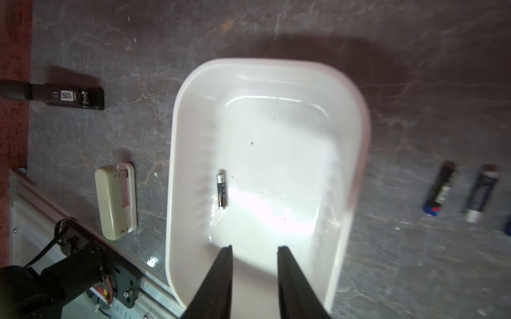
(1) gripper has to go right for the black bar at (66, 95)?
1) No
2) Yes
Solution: 1) No
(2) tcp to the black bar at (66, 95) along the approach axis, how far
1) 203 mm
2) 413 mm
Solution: 1) 203 mm
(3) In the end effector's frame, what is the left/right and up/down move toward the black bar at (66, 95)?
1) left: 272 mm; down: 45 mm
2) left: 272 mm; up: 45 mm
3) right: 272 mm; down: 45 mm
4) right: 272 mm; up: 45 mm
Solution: 2) left: 272 mm; up: 45 mm
